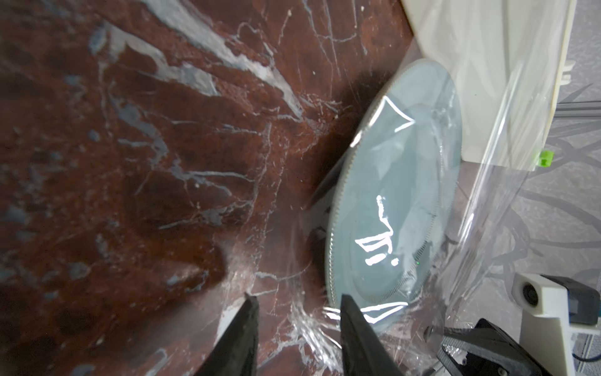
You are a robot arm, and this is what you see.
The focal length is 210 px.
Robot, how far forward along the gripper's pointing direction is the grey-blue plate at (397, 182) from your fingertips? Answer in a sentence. The gripper's remaining advance to be level with the grey-blue plate at (397, 182) is 95 millimetres.
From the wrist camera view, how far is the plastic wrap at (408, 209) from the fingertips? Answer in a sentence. Distance from the claw tips to the plastic wrap at (408, 209) is estimated at 148 millimetres.
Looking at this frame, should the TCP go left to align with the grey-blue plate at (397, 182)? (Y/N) N
